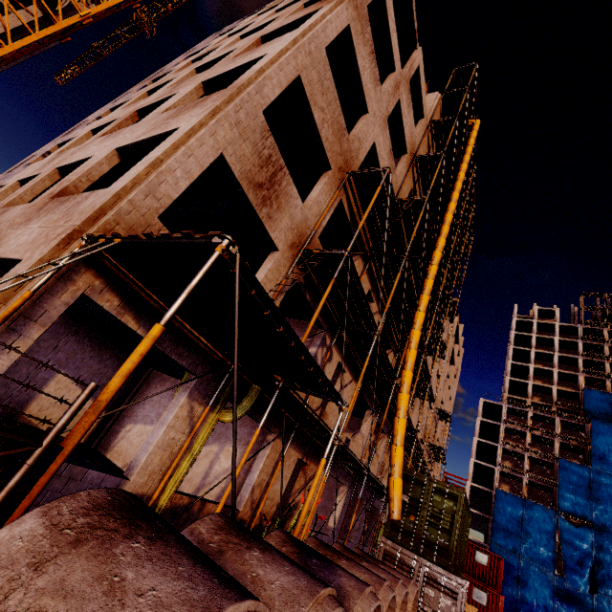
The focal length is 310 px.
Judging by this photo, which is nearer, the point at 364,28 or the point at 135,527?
the point at 135,527

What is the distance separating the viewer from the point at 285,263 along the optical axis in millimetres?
8969

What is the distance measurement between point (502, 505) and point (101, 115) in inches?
2721

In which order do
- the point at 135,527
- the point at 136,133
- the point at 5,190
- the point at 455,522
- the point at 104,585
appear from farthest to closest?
the point at 5,190 > the point at 455,522 > the point at 136,133 > the point at 135,527 > the point at 104,585

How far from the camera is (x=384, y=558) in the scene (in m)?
9.04

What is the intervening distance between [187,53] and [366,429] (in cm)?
3178

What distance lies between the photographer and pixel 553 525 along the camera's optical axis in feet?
150

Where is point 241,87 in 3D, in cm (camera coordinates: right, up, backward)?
(-149, 505, -707)

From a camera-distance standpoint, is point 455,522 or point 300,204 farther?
point 455,522

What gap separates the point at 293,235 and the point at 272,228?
38.6 inches

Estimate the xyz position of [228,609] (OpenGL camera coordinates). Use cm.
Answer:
(-33, -127, -128)

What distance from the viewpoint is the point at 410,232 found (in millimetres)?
17031

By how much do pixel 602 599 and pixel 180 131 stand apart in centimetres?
6797

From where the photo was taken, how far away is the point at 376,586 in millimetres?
3850

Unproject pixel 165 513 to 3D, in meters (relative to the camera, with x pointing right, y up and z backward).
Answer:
(-2.98, -4.41, -6.52)

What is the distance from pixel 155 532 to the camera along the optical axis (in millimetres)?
1642

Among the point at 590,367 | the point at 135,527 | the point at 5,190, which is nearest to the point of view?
the point at 135,527

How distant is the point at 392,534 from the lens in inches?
455

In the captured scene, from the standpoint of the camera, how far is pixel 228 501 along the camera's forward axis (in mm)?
9273

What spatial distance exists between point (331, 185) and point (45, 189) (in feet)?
32.1

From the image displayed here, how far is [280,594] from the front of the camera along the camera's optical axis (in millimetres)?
2088

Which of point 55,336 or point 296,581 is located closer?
point 296,581

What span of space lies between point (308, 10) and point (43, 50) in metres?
40.6
